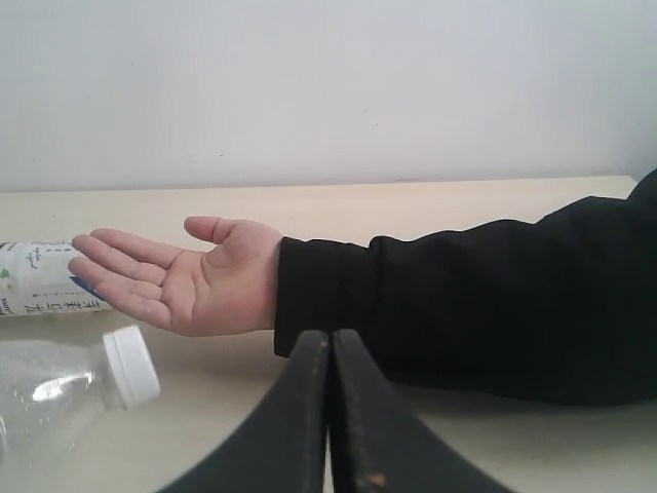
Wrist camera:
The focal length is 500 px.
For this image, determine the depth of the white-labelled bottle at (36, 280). The distance from the camera to the white-labelled bottle at (36, 280) comes out to 394 mm.
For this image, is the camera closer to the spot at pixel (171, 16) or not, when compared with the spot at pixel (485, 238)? no
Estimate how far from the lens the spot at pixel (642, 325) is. The image puts the spot at pixel (642, 325) at a depth of 284 mm.
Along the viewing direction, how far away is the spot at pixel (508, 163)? From the lens, the spot at pixel (508, 163) is about 719 mm away.
